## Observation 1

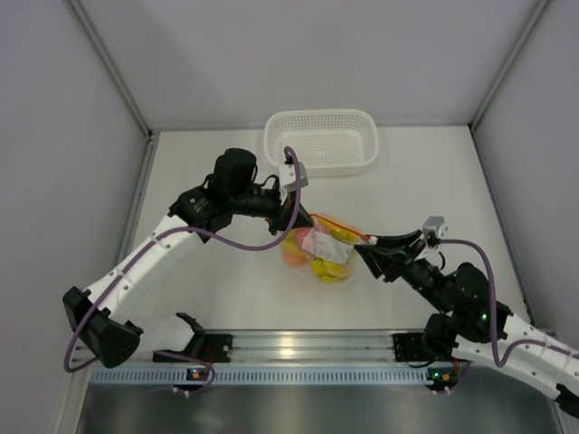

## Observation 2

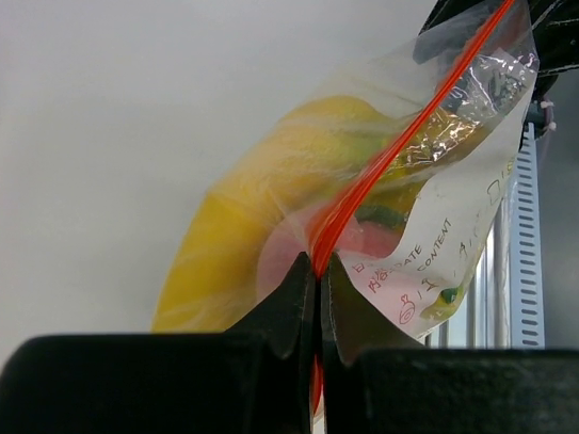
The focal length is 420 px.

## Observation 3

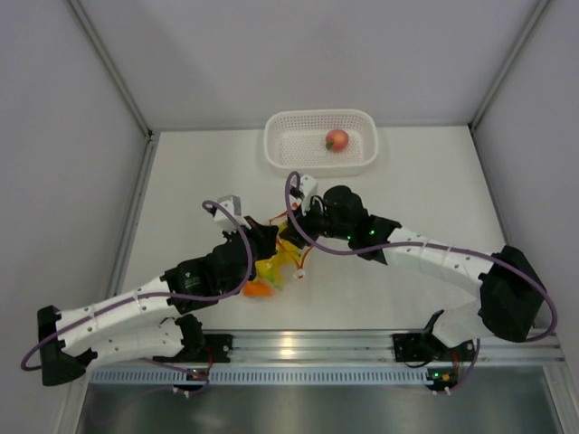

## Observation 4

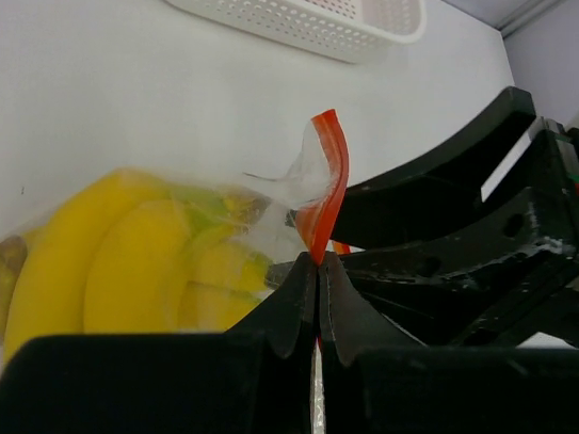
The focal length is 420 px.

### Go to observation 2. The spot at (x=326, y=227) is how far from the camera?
About 13.1 centimetres from the camera.

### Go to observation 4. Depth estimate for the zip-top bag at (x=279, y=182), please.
The zip-top bag at (x=279, y=182) sits about 41.8 centimetres away.

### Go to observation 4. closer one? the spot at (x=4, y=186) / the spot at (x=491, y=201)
The spot at (x=491, y=201), it seems.

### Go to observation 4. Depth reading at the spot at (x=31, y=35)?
35.1 centimetres from the camera.

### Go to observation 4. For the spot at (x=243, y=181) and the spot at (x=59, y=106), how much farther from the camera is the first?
6.1 centimetres.

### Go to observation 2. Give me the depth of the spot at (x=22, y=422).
It's 3.2 centimetres away.

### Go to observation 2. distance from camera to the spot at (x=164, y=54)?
49.7 centimetres, roughly.

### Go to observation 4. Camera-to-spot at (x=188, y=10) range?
About 42.7 centimetres.

